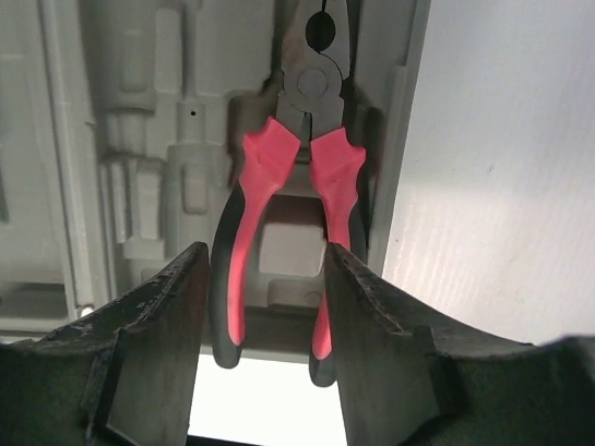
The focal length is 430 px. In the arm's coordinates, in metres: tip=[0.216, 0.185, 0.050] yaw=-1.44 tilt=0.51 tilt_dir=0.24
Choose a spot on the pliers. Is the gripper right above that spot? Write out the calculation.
Pliers: at (317, 38)
Spot straight below the gripper: (270, 214)
Error right in the picture: about 0.016 m
Error up in the picture: about 0.068 m
Picture right, in the arm's axes = (cos(yaw), sin(yaw)) = (cos(-1.44), sin(-1.44)) = (0.130, -0.991)
Picture up, in the arm's axes = (-sin(yaw), cos(yaw)) = (0.991, 0.130)
Move = error right * picture right + error up * picture up = 0.016 * (0.130, -0.991) + 0.068 * (0.991, 0.130) = (0.069, -0.007) m
New position = tip + move = (0.216, 0.185) + (0.069, -0.007) = (0.285, 0.178) m
Length of the move = sqrt(0.069^2 + (-0.007)^2) = 0.069 m
Lined up (within 0.02 m)? 0.069 >= 0.02, so no
